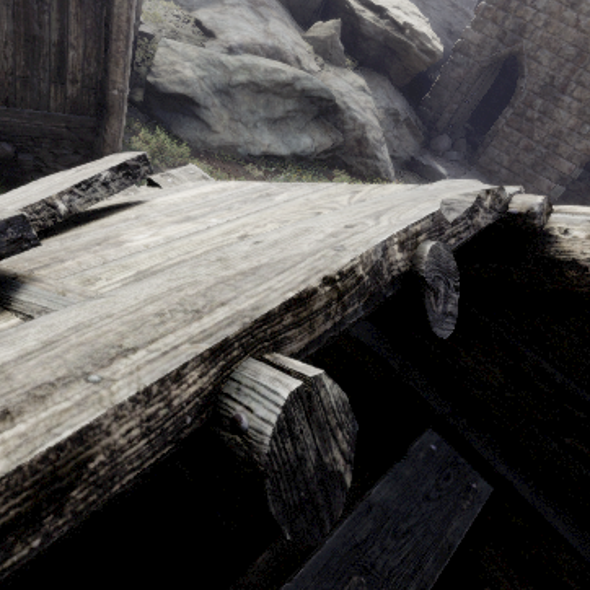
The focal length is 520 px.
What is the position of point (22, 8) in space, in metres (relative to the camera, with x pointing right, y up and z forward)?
(-3.60, 3.75, 6.43)

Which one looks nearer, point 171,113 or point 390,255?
point 390,255

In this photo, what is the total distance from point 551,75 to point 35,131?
17603mm

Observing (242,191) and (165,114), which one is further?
(165,114)

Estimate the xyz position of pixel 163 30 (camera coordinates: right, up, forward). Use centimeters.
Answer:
(-373, 736, 1423)

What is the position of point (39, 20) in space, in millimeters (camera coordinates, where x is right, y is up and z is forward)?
(-3448, 3687, 6619)

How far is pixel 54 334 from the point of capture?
0.93 meters

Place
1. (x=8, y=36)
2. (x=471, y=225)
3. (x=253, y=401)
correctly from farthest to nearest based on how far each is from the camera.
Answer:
(x=8, y=36), (x=471, y=225), (x=253, y=401)

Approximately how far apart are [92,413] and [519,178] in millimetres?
22077

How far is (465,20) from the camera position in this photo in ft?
82.5

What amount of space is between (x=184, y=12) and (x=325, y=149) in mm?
6280

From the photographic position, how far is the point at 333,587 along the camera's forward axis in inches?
73.8

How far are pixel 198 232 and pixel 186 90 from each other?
11.5 m

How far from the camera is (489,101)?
25.4m

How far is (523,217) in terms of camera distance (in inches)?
86.2

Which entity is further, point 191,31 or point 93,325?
point 191,31

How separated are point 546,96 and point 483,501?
20.0m

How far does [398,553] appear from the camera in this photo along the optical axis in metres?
2.10

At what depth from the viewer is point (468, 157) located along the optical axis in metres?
21.9

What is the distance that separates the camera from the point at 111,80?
7.62 metres

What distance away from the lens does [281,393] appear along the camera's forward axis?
86cm

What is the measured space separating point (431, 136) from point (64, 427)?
2253 cm

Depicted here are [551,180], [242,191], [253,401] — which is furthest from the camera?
[551,180]
